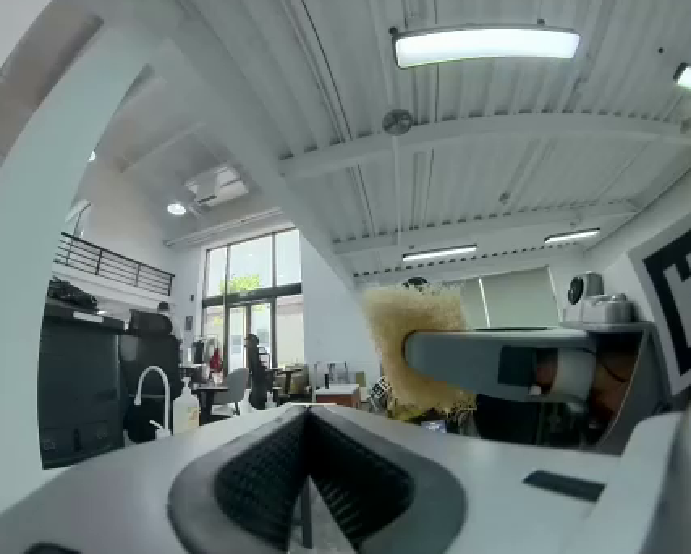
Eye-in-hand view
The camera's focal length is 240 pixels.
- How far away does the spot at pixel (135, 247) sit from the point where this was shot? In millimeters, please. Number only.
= 4928
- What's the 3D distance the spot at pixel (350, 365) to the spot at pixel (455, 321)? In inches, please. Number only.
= 199.5
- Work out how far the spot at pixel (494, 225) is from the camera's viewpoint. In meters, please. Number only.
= 3.500
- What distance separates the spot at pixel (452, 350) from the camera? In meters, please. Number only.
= 0.119
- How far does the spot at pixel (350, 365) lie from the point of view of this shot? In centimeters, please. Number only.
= 488.4
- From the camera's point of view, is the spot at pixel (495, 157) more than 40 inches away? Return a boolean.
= true
